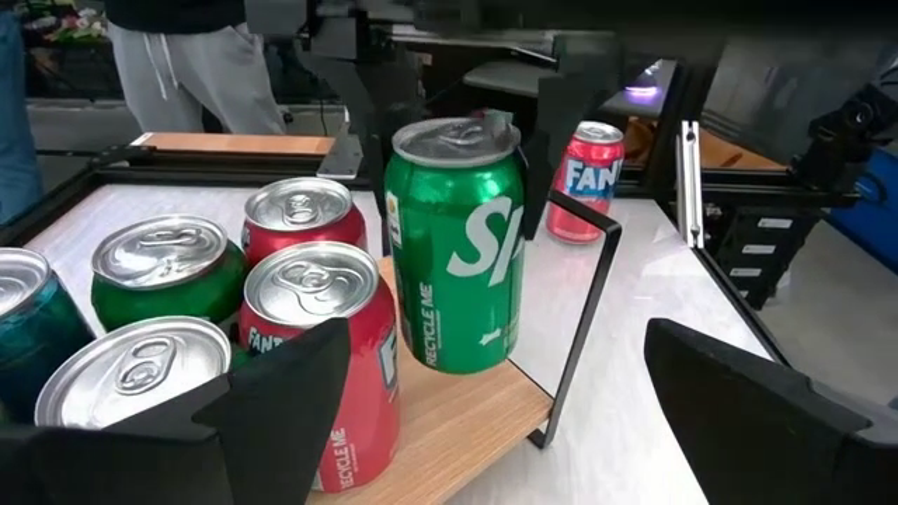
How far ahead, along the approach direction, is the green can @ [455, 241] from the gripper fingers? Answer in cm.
8.5cm
